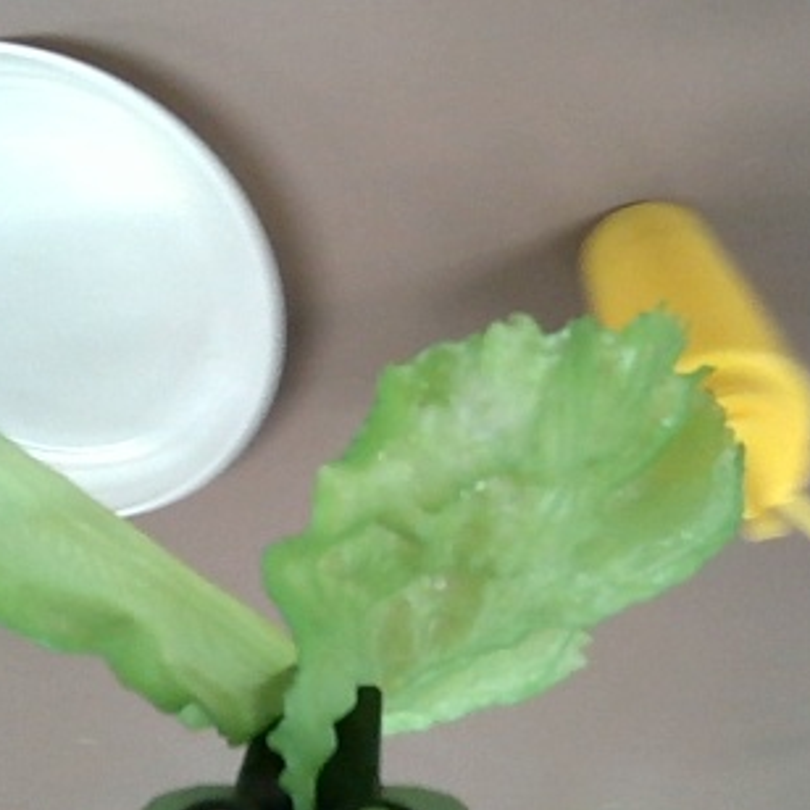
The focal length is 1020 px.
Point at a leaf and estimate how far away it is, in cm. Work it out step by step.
Location: (3, 535)
Edges: (7, 625), (91, 500)
Size in the image = sqrt((91 - 7)^2 + (625 - 500)^2) = 151 px
Physical size: about 2.1 cm
Depth = focal length * physical size / size in the image = 1020 * 2.1 / 151 = 14.2 cm
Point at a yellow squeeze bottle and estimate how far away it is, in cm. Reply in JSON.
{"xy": [653, 256], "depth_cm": 32.8}
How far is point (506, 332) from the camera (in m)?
0.150
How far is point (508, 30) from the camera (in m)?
0.352
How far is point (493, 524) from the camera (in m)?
0.146
